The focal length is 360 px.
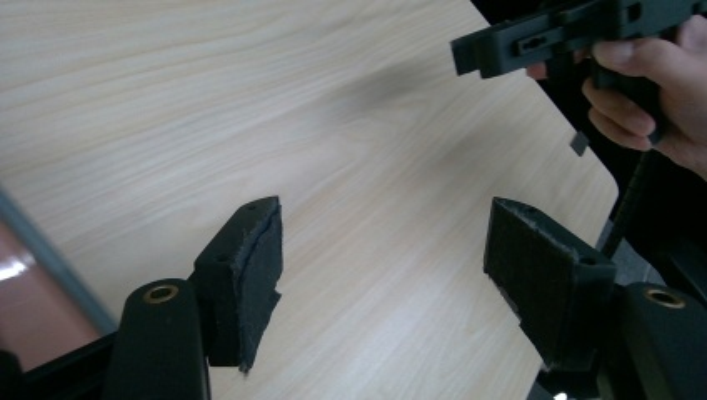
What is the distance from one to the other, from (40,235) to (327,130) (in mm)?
190

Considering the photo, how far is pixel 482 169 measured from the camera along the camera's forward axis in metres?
0.361

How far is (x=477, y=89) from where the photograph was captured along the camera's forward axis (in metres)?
0.414

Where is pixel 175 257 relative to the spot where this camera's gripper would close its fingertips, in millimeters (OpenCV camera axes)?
(-110, 26, 91)

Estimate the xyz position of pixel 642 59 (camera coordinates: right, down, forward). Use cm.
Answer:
(15.9, -7.6, 19.5)

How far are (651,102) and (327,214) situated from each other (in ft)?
0.725

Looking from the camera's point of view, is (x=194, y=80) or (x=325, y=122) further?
(x=325, y=122)

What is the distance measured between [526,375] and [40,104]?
378 millimetres

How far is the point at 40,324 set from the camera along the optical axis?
0.163 m

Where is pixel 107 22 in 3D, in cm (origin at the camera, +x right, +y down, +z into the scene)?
(-16.4, -11.9, 24.1)

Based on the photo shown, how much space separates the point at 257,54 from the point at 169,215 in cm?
15.1

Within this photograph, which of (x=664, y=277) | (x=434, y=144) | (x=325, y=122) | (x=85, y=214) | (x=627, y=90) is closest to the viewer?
(x=85, y=214)

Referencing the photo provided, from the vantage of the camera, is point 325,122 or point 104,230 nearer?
point 104,230

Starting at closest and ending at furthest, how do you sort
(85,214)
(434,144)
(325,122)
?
(85,214), (325,122), (434,144)

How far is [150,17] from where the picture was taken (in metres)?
0.257

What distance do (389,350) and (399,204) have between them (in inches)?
4.41

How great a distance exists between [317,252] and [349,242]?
0.085 feet

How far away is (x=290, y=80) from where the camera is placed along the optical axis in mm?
293

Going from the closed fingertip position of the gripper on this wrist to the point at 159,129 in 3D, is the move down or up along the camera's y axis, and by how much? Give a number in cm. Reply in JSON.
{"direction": "up", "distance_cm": 5.1}

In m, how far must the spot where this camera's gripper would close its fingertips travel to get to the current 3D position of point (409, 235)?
0.179

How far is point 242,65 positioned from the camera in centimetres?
27.7

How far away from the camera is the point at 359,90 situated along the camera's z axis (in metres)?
0.324

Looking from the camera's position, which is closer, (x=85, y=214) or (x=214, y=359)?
(x=214, y=359)

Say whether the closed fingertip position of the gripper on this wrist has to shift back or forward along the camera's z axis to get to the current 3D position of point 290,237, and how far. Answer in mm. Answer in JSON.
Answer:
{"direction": "forward", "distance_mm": 127}

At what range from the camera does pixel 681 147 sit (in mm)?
231

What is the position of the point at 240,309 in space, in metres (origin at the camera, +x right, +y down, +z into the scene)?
(-0.022, 0.022, 0.072)

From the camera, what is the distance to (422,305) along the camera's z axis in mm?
266
